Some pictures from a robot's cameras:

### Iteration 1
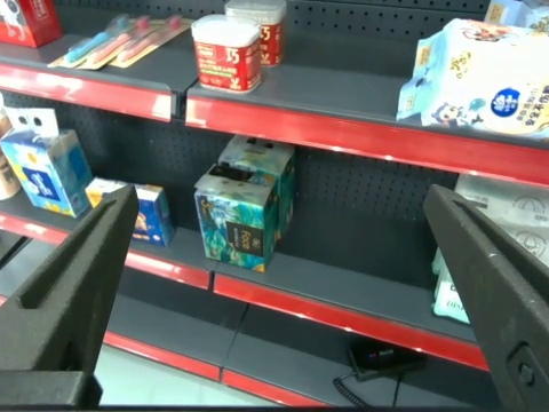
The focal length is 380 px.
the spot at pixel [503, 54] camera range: 38.4cm

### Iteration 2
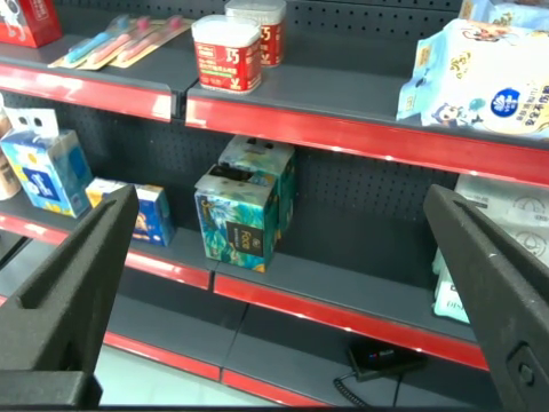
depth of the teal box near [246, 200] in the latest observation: 63.9cm
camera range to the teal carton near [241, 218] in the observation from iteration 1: 65.9cm

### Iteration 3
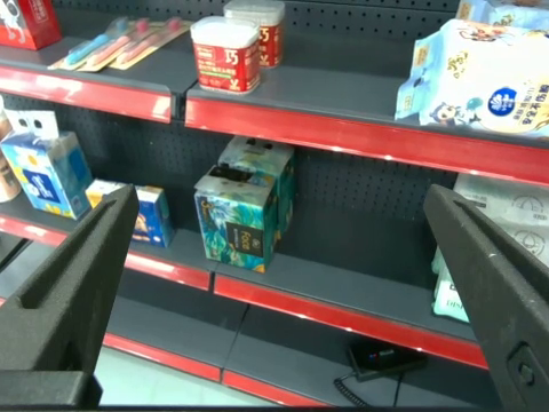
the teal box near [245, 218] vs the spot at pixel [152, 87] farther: the teal box near [245, 218]

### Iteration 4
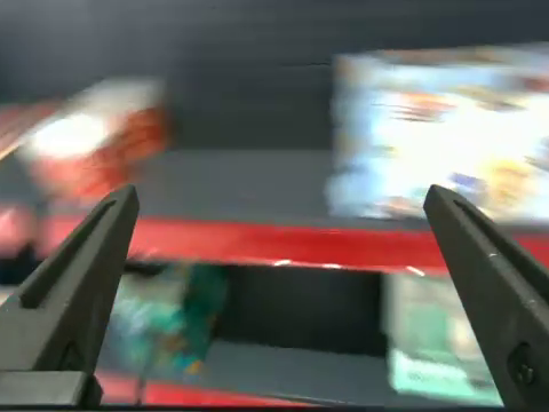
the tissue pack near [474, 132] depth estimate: 29.7cm
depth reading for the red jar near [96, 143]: 36.3cm
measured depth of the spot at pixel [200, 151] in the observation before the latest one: 90.1cm
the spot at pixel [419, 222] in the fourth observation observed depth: 34.6cm
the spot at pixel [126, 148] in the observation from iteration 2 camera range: 96.1cm
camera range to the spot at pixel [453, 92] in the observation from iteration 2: 41.2cm
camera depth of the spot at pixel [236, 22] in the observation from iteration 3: 49.0cm
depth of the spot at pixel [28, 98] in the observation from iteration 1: 78.2cm
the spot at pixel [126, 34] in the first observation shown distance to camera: 60.6cm
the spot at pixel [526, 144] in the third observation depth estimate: 42.4cm
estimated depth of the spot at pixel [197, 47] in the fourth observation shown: 55.6cm
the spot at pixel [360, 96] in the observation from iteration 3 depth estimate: 49.8cm
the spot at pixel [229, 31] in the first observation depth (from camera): 46.5cm
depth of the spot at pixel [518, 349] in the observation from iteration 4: 8.5cm
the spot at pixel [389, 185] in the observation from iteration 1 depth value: 84.1cm
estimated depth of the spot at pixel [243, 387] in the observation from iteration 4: 61.6cm
